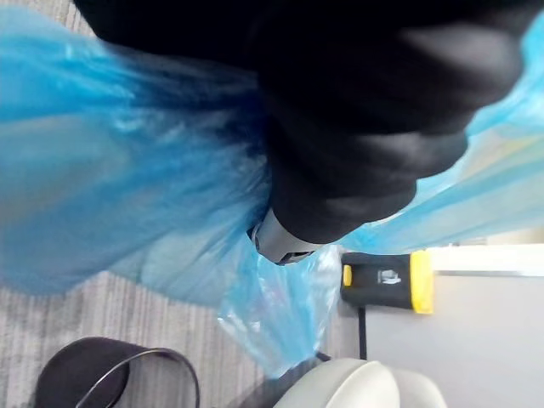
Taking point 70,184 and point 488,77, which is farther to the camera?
point 70,184

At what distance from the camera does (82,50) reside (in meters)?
0.083

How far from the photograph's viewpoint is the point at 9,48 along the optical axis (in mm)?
107

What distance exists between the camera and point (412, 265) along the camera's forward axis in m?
1.383

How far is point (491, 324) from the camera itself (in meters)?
1.396

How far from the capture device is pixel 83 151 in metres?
0.110

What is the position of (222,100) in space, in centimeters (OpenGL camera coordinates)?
(-1.9, 3.6, -8.3)

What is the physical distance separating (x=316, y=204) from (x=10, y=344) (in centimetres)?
67.1

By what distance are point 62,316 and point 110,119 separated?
61.3 centimetres

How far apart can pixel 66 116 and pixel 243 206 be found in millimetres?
79

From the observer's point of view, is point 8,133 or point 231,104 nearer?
point 231,104

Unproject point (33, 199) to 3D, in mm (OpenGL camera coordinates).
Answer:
(-121, 6, -126)

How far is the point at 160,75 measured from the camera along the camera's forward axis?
3.13 inches

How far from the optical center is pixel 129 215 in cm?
12.6

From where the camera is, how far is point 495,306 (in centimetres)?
139.7

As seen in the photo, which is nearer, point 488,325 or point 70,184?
point 70,184

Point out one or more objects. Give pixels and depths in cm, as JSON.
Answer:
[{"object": "blue plastic bag", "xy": [111, 170], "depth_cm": 11.1}]

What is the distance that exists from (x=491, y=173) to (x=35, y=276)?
0.970ft
